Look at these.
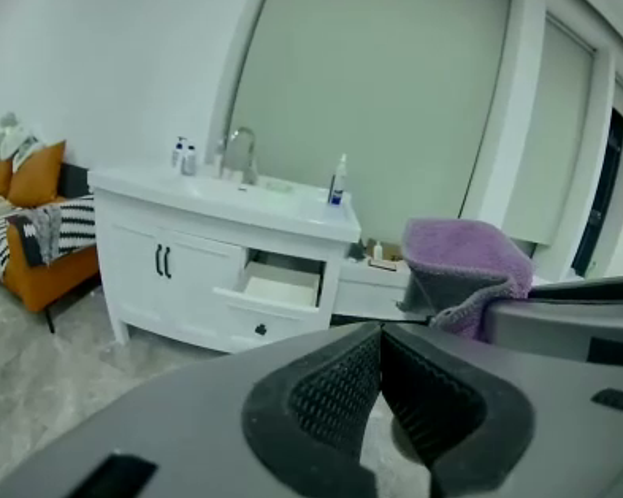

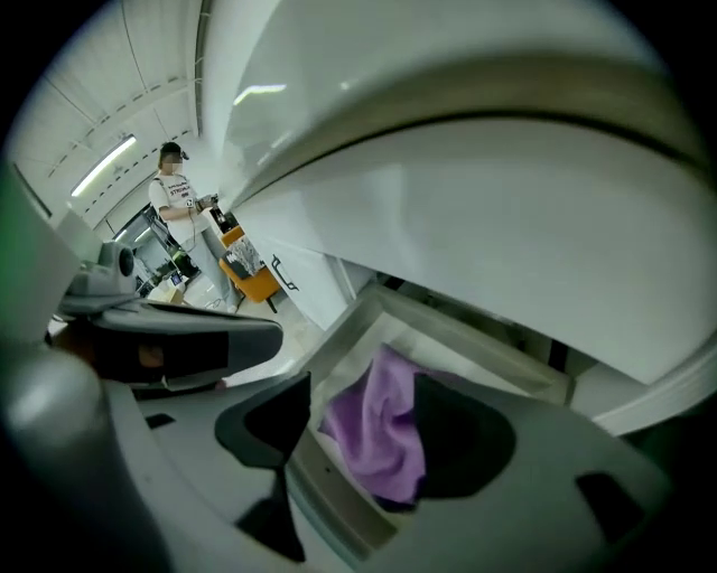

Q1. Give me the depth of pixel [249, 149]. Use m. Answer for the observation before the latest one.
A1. 1.067 m.

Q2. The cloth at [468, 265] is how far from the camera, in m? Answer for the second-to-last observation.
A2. 0.119 m.

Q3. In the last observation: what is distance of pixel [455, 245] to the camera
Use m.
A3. 0.073 m.

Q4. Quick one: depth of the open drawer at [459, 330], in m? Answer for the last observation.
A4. 0.153 m.

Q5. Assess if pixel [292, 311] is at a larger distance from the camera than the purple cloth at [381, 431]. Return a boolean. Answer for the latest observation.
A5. True

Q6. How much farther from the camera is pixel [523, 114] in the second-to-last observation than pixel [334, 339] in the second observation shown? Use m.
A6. 0.704 m.

